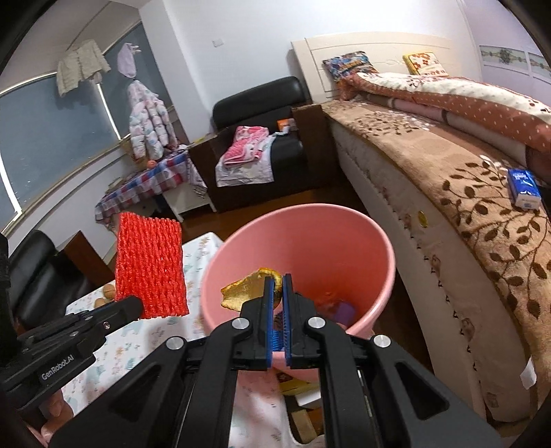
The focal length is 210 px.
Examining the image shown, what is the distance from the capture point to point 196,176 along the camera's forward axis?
53.74 inches

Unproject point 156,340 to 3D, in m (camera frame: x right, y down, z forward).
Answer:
(-0.171, 0.160, 0.234)

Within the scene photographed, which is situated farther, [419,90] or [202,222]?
[202,222]

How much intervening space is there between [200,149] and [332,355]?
4.702ft

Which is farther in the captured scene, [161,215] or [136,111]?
[161,215]

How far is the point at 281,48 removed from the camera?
4.533 ft

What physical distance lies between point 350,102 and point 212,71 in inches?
51.18

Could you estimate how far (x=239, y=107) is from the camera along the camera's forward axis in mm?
1557

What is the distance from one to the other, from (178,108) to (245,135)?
877mm

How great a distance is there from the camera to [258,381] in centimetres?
21.9

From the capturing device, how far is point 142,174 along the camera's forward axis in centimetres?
145.6

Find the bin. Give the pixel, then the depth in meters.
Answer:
[344, 241], 0.289 meters

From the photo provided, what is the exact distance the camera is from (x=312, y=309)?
92 mm

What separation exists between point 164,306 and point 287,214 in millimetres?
219

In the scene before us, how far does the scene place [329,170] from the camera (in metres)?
1.300

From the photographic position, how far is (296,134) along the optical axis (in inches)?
52.24

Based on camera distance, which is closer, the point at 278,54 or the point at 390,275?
the point at 390,275

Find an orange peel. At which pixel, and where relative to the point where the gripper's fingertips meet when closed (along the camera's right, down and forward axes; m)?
(246, 288), offset (-0.023, 0.007, 0.018)

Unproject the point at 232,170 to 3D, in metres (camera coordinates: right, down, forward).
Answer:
(-0.275, -0.361, 1.290)

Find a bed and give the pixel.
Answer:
(465, 193)
